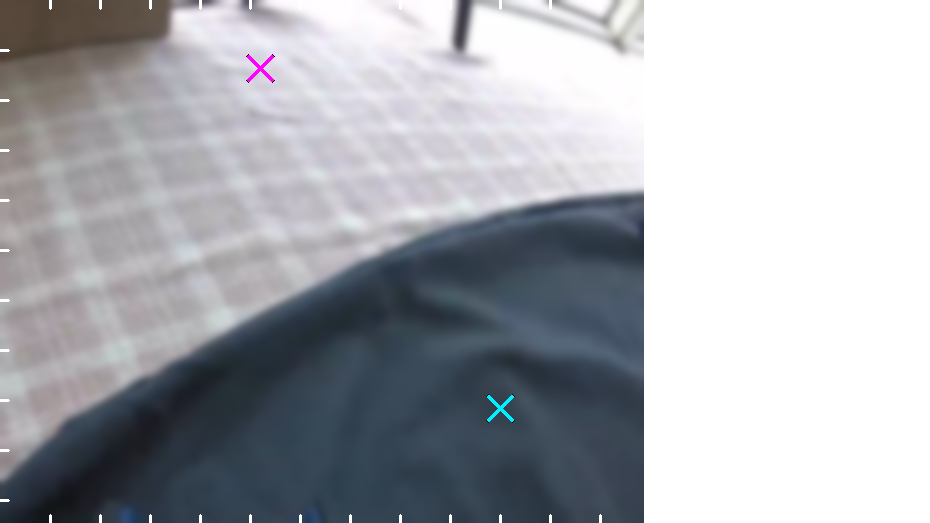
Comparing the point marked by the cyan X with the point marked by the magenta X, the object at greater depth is the point marked by the magenta X.
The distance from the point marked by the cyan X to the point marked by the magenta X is 27 centimetres.
